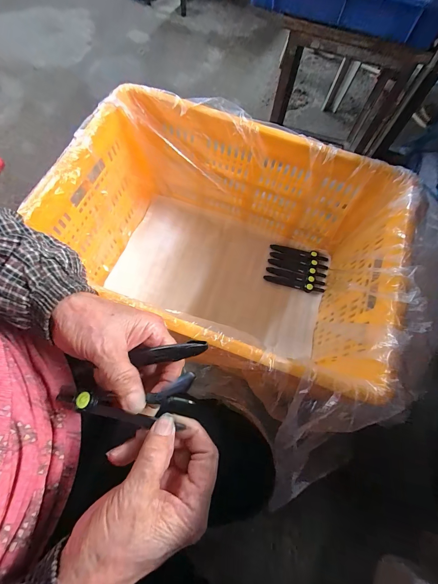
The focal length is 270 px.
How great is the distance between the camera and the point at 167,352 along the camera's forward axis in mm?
228

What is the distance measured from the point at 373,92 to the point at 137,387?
1137 millimetres

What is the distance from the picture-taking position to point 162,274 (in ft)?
1.957

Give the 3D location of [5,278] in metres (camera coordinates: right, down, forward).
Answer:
(-0.171, -0.010, 0.215)

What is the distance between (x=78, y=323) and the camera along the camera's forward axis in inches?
8.35

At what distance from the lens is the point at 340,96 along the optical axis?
1.120 m

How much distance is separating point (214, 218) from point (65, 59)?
56.57 inches

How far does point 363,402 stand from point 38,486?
1.030ft

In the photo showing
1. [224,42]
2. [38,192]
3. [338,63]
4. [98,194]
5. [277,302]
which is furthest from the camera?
[224,42]

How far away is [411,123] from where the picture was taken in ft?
3.838

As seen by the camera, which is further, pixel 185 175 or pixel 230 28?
pixel 230 28

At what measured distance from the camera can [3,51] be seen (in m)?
1.370

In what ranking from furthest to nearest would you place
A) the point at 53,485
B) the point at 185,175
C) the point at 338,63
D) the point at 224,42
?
the point at 224,42 → the point at 338,63 → the point at 185,175 → the point at 53,485

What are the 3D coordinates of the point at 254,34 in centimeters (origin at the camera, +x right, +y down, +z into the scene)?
(18.0, -129.8, 135.8)

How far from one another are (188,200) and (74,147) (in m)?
0.276

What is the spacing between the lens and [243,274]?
23.66 inches

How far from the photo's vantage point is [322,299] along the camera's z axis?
23.12 inches

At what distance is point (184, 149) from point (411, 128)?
48.20 inches

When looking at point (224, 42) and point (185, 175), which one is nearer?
point (185, 175)

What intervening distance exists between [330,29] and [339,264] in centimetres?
53.7

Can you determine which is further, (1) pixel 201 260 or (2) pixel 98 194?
(1) pixel 201 260

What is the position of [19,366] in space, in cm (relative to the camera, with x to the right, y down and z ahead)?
(-18.1, 6.8, 24.6)

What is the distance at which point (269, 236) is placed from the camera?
2.082 feet
